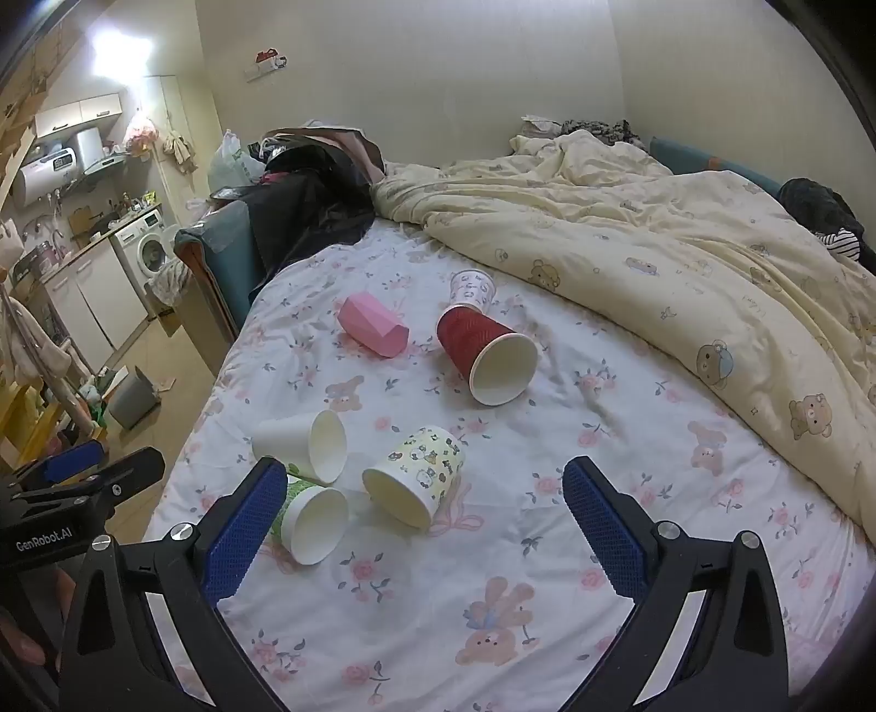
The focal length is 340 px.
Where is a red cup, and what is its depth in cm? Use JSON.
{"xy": [497, 359], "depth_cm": 34.7}
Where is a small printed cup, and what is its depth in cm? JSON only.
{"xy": [409, 483], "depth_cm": 24.1}
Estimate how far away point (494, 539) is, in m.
0.252
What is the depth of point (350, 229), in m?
0.895
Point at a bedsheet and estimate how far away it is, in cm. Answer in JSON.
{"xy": [381, 626], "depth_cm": 20.4}
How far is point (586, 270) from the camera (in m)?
0.427
